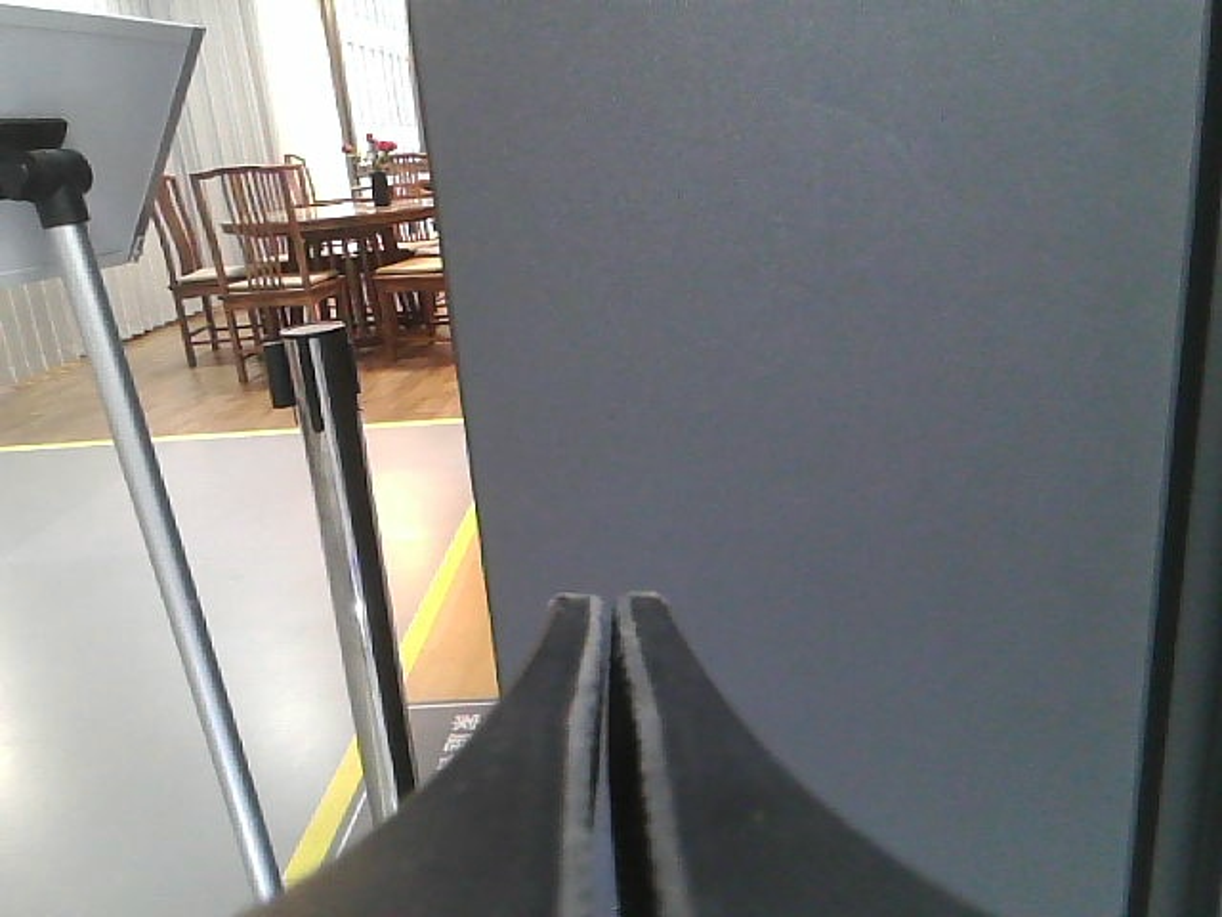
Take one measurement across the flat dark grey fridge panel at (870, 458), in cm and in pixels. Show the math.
True span ≈ 35.5 cm
Edge pixels: (472, 458), (1165, 458)
Apparent span = 1165 - 472 = 693 px
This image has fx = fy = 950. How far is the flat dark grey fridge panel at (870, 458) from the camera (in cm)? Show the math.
Depth = focal length × true span / apparent span = 950 × 35.5 / 693 = 48.7 cm
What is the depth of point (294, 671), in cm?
193.3
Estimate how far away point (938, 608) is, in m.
0.52
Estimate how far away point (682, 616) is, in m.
0.53
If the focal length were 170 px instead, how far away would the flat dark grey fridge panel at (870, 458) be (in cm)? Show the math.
Depth = focal length × true span / apparent span = 170 × 35.5 / 693 = 8.7 cm
